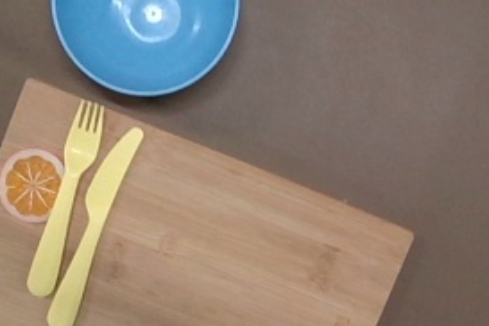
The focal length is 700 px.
Operator: Does the orange located at (33, 172) appear to the left or to the right of the cutting board located at (239, 289) in the frame?
Robot: left
Operator: Is the orange located at (33, 172) too wide to fit between the fingers when they open to 6cm? Write 1 for yes and 0 for no.
Robot: 0
Operator: Which vertical direction in the frame gets the cutting board located at (239, 289) over to the orange located at (33, 172)?
Robot: up
